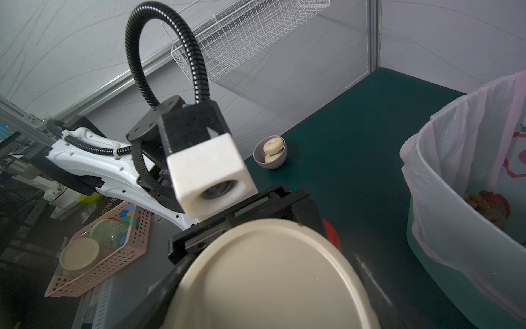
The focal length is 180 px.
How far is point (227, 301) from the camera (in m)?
0.074
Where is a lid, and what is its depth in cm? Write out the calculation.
Position in the image: (79, 254)
Endpoints: (72, 241), (85, 267)
Span in the image = sqrt((85 - 72)^2 + (267 - 241)^2) = 29 px
Real span: about 8.5 cm
Distance = focal length * real span / span in the image = 180 * 8.5 / 29 = 52.8 cm
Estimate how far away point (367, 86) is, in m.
0.718
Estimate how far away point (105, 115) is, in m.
0.539
